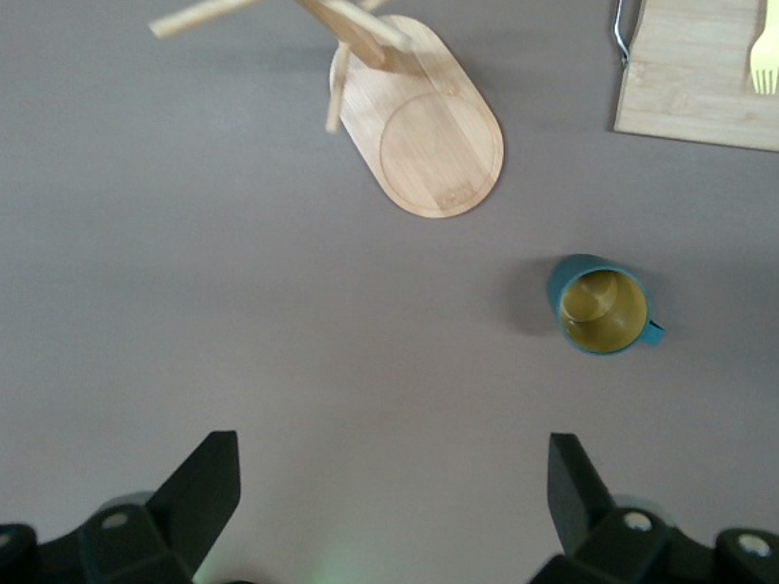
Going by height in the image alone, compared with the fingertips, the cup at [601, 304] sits higher.
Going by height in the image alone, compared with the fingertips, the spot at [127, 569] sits lower.
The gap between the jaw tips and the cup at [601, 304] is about 44cm.
